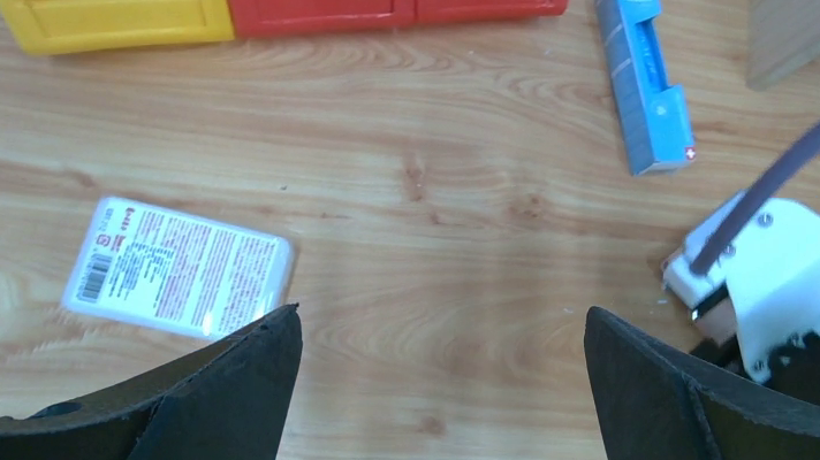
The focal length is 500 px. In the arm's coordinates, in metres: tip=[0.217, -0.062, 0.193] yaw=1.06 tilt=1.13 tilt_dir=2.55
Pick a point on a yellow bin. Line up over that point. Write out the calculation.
Yellow bin: at (69, 14)
Spot straight below the gripper: (387, 347)
Error right in the image: about -0.197 m
Error up in the image: about 0.183 m
Image right, in the arm's axes = (cos(yaw), sin(yaw)) = (cos(1.06), sin(1.06)) = (0.489, 0.872)
Image up, in the arm's axes = (-sin(yaw), cos(yaw)) = (-0.872, 0.489)
Move = error right * image right + error up * image up = -0.197 * (0.489, 0.872) + 0.183 * (-0.872, 0.489) = (-0.256, -0.082) m
New position = tip + move = (0.217, -0.062) + (-0.256, -0.082) = (-0.039, -0.144) m
Distance to move = sqrt((-0.256)^2 + (-0.082)^2) = 0.269 m
Already lined up (within 0.02 m)? 0.269 >= 0.02, so no
